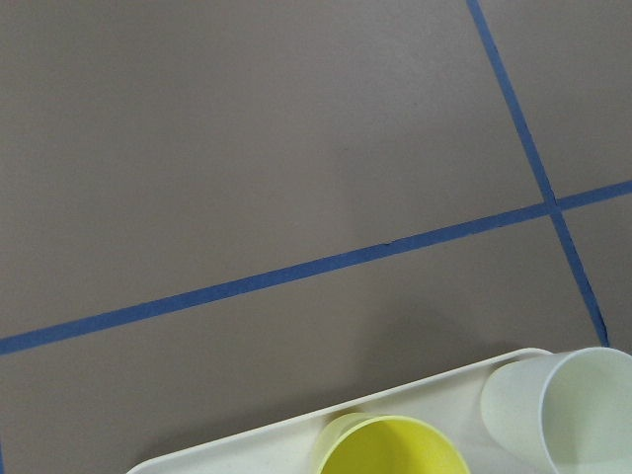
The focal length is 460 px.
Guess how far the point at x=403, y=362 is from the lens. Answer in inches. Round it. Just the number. 12
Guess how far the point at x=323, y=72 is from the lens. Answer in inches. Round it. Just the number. 14
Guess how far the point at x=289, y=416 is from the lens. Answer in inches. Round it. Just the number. 11
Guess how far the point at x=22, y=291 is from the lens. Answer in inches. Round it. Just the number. 11
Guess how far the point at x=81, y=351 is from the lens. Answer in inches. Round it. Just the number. 11
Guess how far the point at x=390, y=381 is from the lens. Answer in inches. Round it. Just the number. 12
